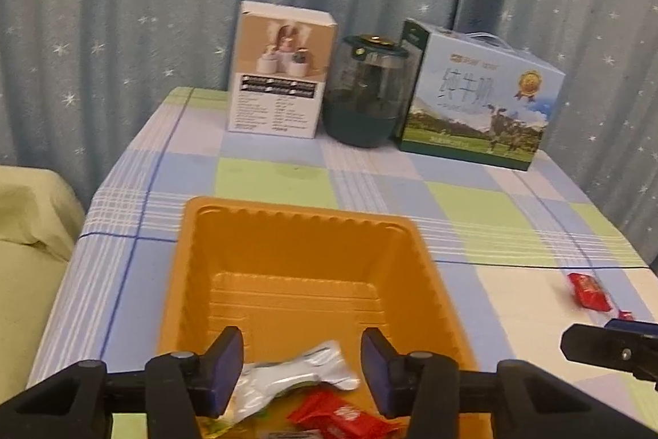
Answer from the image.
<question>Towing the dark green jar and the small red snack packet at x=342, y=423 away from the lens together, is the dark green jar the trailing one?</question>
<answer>No.</answer>
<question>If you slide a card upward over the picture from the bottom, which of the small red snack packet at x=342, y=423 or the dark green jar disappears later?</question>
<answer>The dark green jar.</answer>
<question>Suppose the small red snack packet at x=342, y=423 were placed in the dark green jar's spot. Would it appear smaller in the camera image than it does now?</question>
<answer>Yes.</answer>
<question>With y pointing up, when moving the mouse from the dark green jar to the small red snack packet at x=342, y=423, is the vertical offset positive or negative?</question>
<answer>Negative.</answer>
